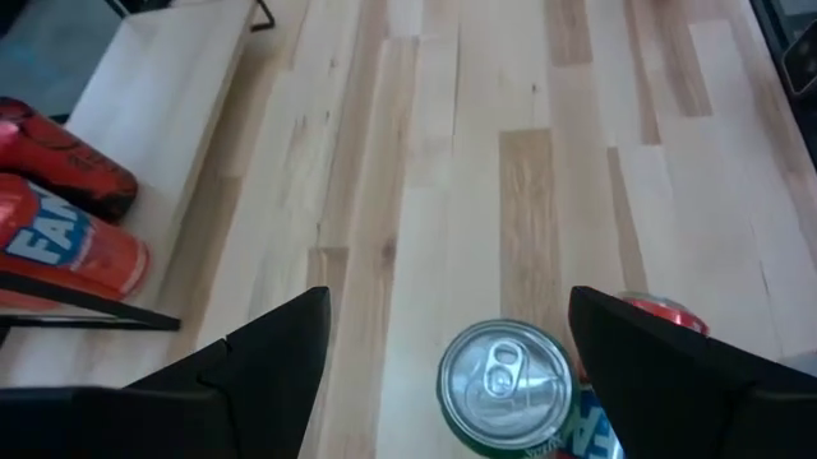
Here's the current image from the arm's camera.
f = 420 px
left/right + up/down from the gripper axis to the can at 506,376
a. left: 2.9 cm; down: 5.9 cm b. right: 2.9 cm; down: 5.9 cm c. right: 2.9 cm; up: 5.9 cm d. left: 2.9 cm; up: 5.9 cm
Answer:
b.
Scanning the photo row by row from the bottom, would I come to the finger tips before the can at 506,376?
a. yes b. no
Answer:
b.
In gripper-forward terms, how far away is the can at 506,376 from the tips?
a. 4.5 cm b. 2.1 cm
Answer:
a.
